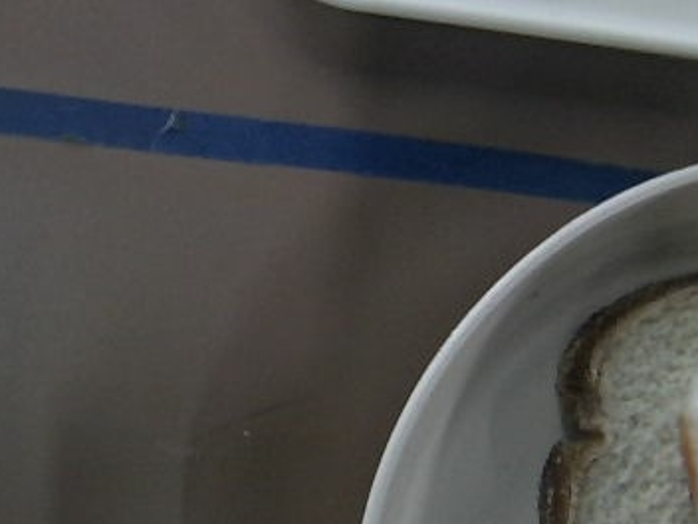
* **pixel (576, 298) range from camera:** 226 mm
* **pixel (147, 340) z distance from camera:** 202 mm
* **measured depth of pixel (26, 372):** 195 mm
